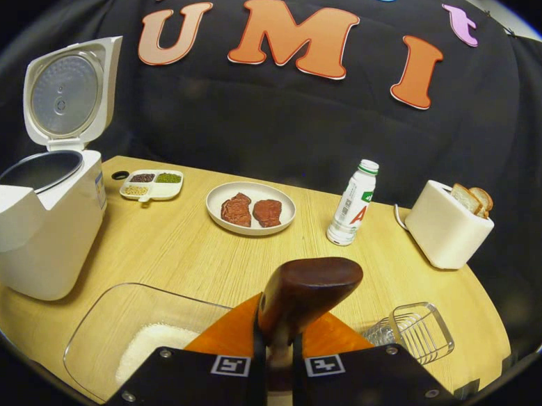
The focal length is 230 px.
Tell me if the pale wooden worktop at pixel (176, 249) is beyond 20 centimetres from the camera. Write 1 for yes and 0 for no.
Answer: 1
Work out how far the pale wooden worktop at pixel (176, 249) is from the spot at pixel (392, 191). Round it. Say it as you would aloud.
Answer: seventy-three centimetres
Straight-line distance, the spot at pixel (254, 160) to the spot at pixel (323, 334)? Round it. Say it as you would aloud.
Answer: seventy centimetres
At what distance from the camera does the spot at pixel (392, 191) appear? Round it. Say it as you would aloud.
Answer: seventy-three centimetres
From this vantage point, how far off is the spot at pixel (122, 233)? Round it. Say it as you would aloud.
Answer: thirty-eight centimetres
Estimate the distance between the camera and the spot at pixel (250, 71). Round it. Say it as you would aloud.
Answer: fifty-seven centimetres
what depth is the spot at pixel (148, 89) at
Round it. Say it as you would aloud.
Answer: sixty-four centimetres
